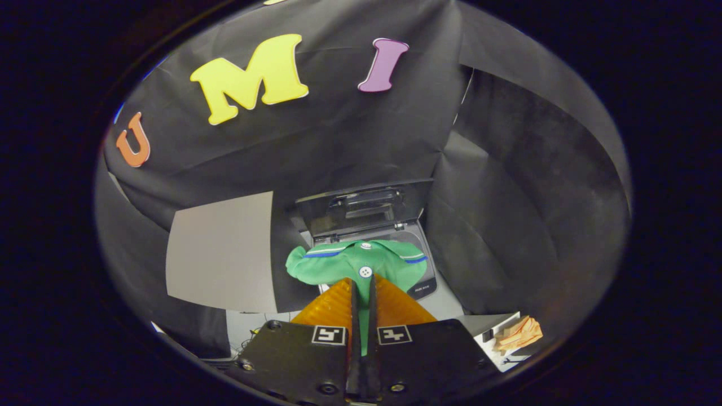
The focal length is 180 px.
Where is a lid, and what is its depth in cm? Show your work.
Position in the image: (350, 210)
Opposite edges: (303, 219), (427, 197)
Size in pixels = √((427 − 303)² + (219 − 197)²) = 126 px
True size ≈ 36.8 cm
Distance from the camera = focal length × true size / size in pixels = 180 × 36.8 / 126 = 52.6 cm
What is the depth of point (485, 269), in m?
0.753
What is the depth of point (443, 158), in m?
0.822
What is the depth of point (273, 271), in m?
0.301
